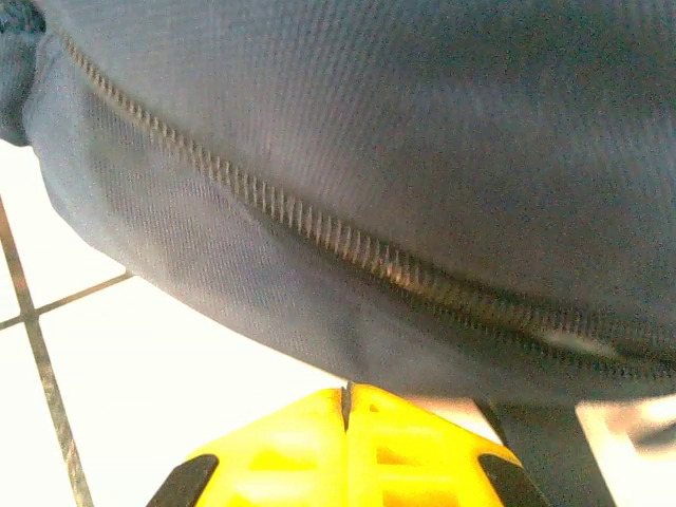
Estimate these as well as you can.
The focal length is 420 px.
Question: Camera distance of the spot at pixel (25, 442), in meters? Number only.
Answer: 0.101

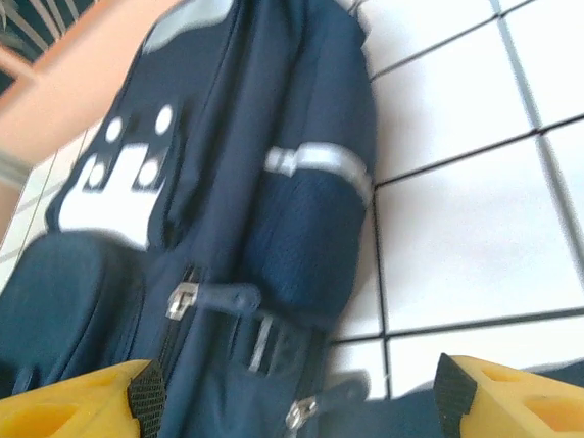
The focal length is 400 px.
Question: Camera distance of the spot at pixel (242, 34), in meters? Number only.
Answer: 0.237

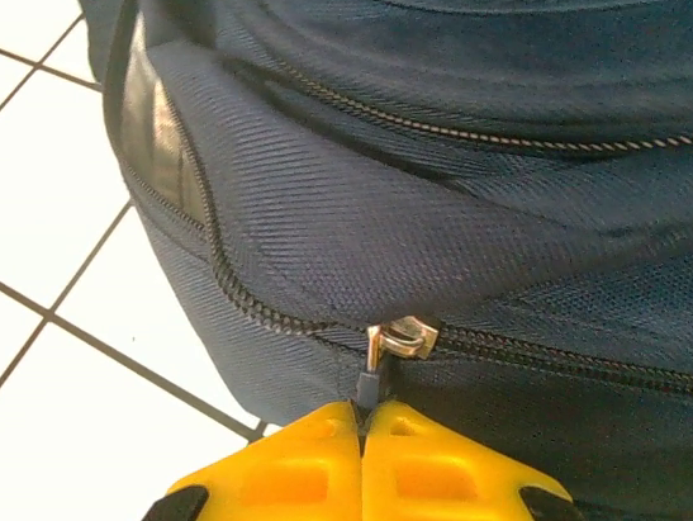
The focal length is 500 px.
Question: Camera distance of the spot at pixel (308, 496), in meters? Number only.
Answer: 0.071

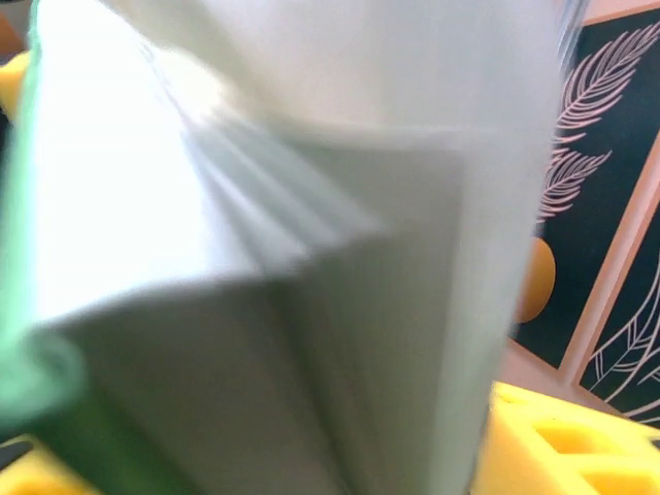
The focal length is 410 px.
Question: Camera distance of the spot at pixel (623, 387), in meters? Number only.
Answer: 0.603

